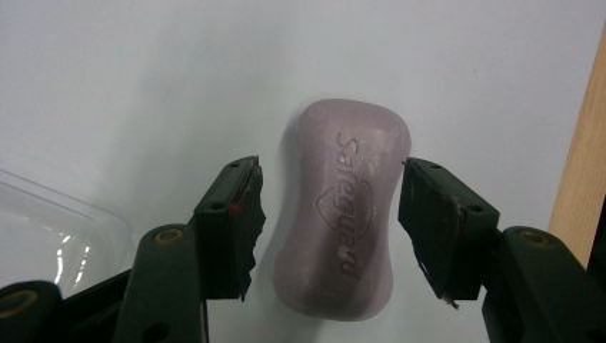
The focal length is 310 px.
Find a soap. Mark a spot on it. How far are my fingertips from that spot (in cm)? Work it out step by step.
Where the fingertips would meet: at (330, 177), depth ~ 11.2 cm
Soap: at (343, 215), depth ~ 12.3 cm
Forward = object depth - fingertip depth = 12.3 - 11.2 = 1.1 cm
Right of the fingertips ~ 0.6 cm
Down from the fingertips ~ 1.5 cm
Straight-line distance = sqrt(forward**2 + right**2 + down**2) = sqrt(1.1**2 + 0.6**2 + 1.5**2) = 2.0 cm
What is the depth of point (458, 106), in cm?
16.0
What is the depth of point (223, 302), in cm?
14.9
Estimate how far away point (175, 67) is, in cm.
15.8
